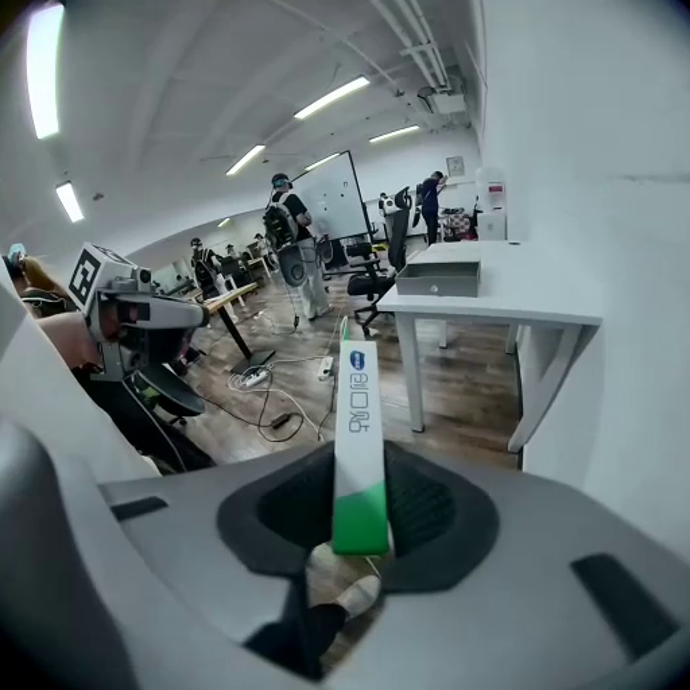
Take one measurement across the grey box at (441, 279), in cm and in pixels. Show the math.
Actual size ~ 22.7 cm
Edge pixels: (396, 279), (479, 279)
Apparent size = 479 - 396 = 83 px
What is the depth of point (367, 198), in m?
5.232
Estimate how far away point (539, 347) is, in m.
0.740
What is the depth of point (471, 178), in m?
3.939
